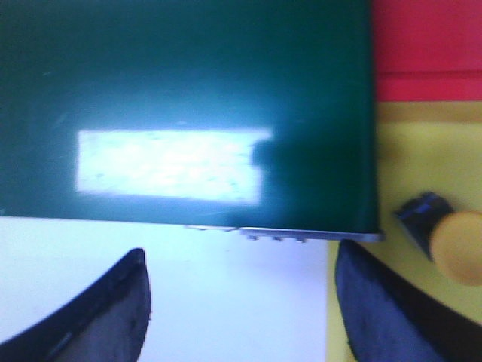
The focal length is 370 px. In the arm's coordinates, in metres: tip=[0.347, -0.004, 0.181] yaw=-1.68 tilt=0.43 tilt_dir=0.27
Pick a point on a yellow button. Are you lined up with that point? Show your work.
Yellow button: at (456, 240)
Spot straight below the gripper: (272, 232)
Error right in the picture ≈ 0.095 m
Error up in the picture ≈ -0.005 m
Picture right, in the arm's axes = (cos(yaw), sin(yaw)) = (cos(-1.68), sin(-1.68)) = (-0.109, -0.994)
Picture up, in the arm's axes = (-sin(yaw), cos(yaw)) = (0.994, -0.109)
Move = error right × picture right + error up × picture up = 0.095 × (-0.109, -0.994) + (-0.005) × (0.994, -0.109) = (-0.015, -0.094) m
New position = tip + move = (0.347, -0.004) + (-0.015, -0.094) = (0.332, -0.098) m
Distance to move = √((-0.015)² + (-0.094)²) = 0.095 m
Lined up (within 0.02 m)? 0.095 ≥ 0.02, so no
